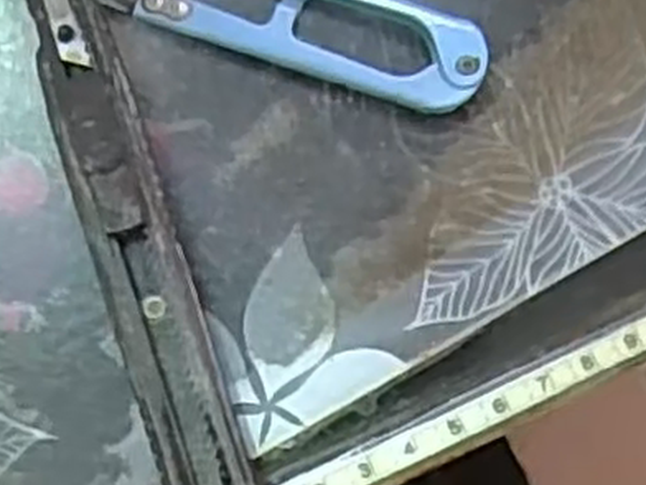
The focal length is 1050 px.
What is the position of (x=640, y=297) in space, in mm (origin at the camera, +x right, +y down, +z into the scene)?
(64, 11, 218)

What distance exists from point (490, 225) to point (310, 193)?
0.121ft

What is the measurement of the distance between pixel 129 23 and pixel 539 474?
0.73 meters

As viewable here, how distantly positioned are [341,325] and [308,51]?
2.18 inches

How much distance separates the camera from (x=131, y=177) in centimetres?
20.2

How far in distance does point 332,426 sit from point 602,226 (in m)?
0.07

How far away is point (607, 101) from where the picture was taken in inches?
8.54

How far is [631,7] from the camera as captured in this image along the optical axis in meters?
0.22

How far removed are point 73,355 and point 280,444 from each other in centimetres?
4.6

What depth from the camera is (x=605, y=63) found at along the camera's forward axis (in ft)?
0.71

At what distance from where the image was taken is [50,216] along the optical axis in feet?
0.69

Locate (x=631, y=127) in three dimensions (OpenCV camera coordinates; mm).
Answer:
(62, -23, 217)

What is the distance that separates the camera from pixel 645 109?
21.7 centimetres

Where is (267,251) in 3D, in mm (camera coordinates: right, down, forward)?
(-11, 2, 214)

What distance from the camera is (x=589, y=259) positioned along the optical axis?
21.5 cm

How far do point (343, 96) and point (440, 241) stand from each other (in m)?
0.04

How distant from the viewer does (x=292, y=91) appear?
0.705ft

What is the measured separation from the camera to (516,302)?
8.44 inches
